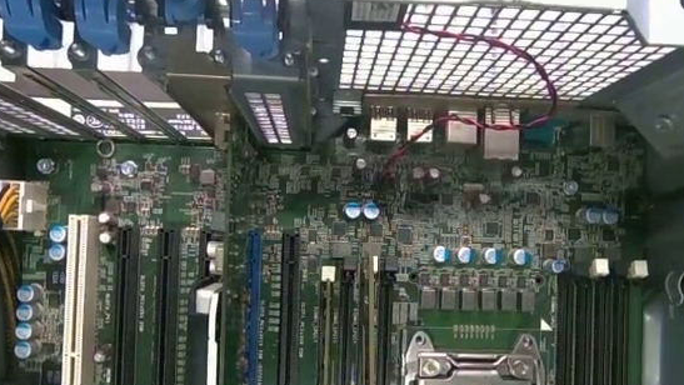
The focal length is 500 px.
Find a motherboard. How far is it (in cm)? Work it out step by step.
Location: (269, 286)
Edges: (29, 330), (636, 295)
Apparent size = sqrt((636 - 29)^2 + (330 - 295)^2) = 608 px
Actual size: about 30.9 cm
Depth = focal length * actual size / apparent size = 500 * 30.9 / 608 = 25.4 cm
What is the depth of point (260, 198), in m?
0.254
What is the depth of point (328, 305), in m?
0.243
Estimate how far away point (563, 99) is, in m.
0.224
